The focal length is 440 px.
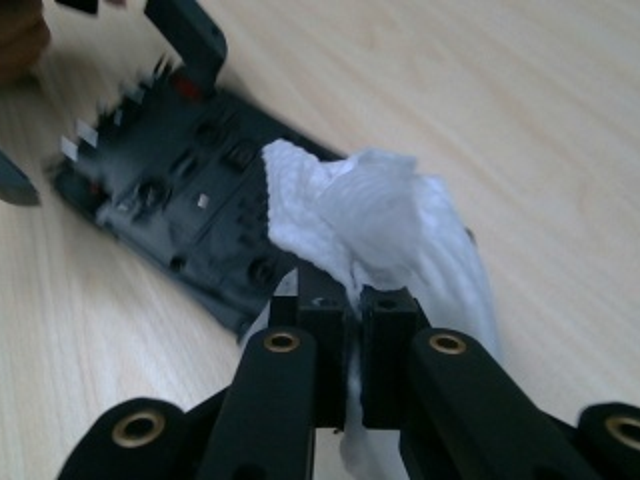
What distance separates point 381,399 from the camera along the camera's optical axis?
77 millimetres

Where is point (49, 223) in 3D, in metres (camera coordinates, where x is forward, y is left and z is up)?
(0.174, 0.113, 0.007)

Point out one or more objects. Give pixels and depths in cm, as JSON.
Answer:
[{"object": "wipe", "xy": [373, 231], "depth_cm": 9.2}]

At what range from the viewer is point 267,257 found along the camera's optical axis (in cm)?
13.1

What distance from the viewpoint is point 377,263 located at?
3.55 inches

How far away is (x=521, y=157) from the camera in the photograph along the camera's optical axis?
184mm

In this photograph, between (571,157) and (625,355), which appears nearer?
(625,355)

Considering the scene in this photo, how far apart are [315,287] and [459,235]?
0.133 feet

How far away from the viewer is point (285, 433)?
1.98 inches

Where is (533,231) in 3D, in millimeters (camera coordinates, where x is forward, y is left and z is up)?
(164, -78, 3)

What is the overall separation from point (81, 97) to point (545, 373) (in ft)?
0.778

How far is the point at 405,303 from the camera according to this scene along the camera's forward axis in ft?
0.260

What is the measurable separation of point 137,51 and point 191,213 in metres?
0.140

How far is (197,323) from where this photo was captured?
0.149 m

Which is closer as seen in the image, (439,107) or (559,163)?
(559,163)

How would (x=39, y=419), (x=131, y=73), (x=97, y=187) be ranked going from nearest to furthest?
(x=39, y=419), (x=97, y=187), (x=131, y=73)

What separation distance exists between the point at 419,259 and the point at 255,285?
5.1 cm

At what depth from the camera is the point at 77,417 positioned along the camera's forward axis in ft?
0.435
